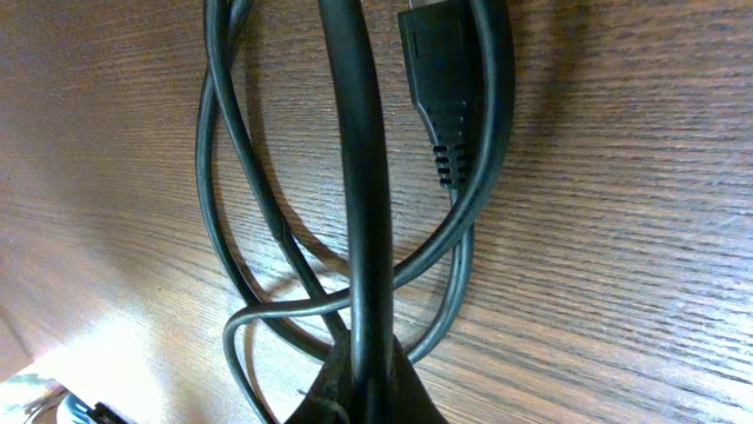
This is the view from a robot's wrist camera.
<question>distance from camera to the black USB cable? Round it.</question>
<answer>About 8 cm</answer>
